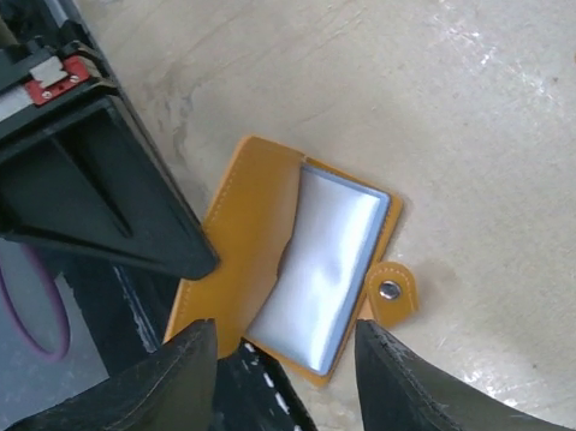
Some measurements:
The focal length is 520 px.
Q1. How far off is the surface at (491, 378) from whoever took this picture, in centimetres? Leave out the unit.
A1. 21.7

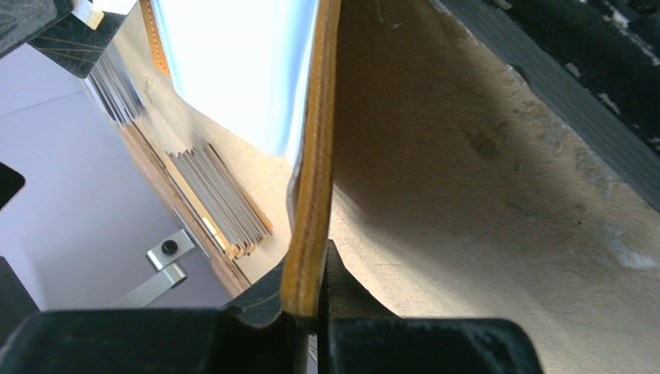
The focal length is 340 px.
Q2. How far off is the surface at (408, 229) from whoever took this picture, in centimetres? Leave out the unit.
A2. 12.7

